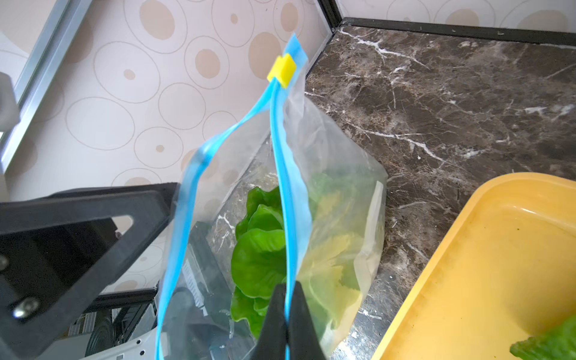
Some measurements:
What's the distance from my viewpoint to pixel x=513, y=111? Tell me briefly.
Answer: 30.2 cm, roughly.
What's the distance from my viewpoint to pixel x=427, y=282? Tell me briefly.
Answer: 25.6 cm, roughly.
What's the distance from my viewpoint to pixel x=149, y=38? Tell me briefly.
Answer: 39.1 cm, roughly.
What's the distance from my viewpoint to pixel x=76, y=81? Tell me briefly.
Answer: 36.0 cm, roughly.
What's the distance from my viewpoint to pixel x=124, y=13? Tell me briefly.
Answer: 35.7 cm, roughly.
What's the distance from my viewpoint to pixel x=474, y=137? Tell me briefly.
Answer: 32.0 cm, roughly.
